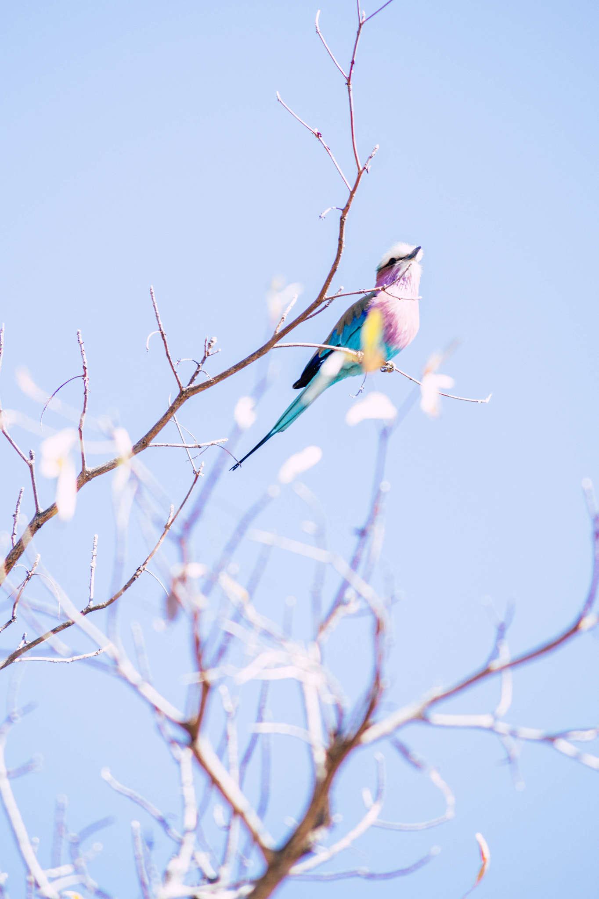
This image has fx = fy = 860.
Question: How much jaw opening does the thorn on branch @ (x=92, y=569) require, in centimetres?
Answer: 0.5

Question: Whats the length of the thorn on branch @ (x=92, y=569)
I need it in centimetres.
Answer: 8.4

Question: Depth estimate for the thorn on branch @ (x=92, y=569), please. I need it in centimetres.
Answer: 102.5

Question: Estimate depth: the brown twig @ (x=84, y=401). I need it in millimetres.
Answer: 937

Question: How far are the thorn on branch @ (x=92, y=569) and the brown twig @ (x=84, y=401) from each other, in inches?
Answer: 8.4

